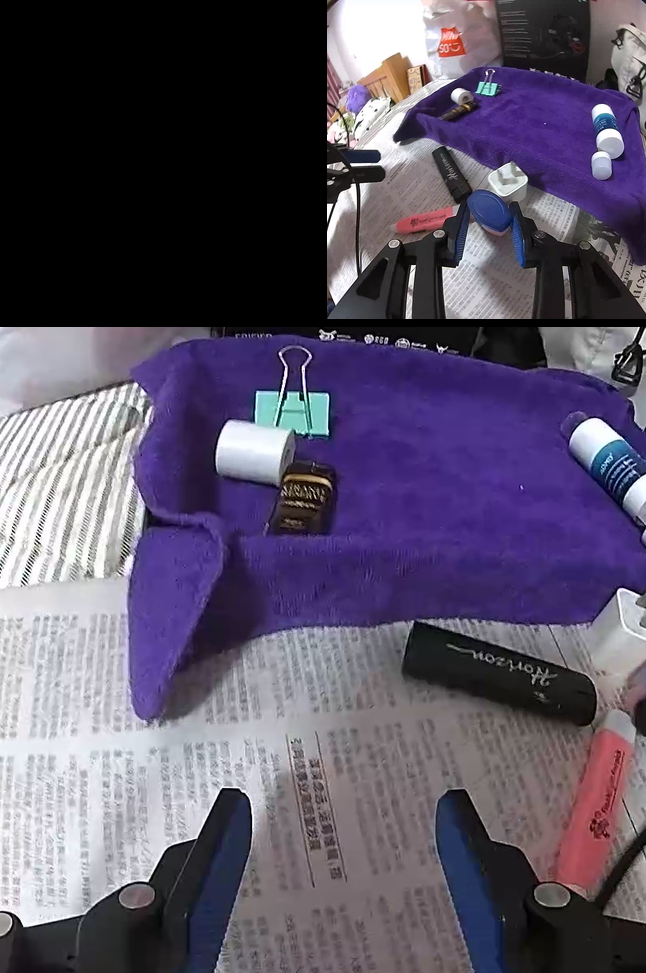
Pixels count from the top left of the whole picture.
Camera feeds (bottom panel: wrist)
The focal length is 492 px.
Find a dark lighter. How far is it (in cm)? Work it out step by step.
Pixel: (304, 509)
Edges: (278, 494), (334, 507)
Span in pixels = √((334 - 278)² + (507 - 494)²) = 57 px
Real span ≈ 2.5 cm
Depth = focal length · real span / span in pixels = 492 · 2.5 / 57 = 21.6 cm
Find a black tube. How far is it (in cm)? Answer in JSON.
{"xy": [501, 674], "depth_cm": 17.6}
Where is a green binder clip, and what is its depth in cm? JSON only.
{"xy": [293, 411], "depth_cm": 24.2}
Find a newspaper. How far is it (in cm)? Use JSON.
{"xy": [112, 730], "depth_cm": 15.1}
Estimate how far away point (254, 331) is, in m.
0.302
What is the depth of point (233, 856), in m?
0.099
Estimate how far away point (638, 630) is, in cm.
18.0
